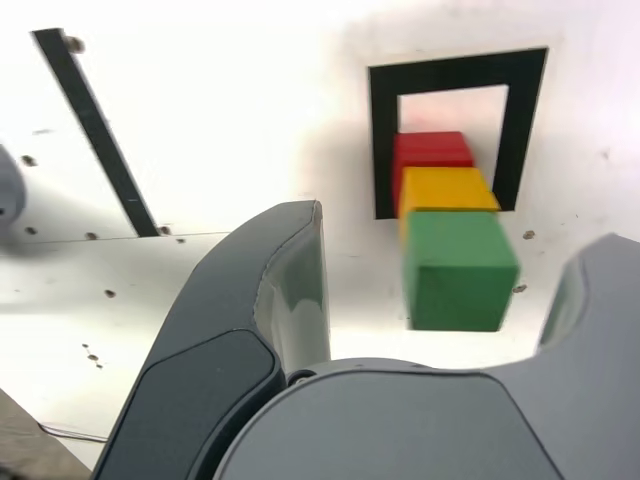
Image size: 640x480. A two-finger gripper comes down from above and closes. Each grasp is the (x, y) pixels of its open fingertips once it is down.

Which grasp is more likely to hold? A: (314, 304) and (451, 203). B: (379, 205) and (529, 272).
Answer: B

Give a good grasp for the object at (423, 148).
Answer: [[383, 306], [541, 204]]

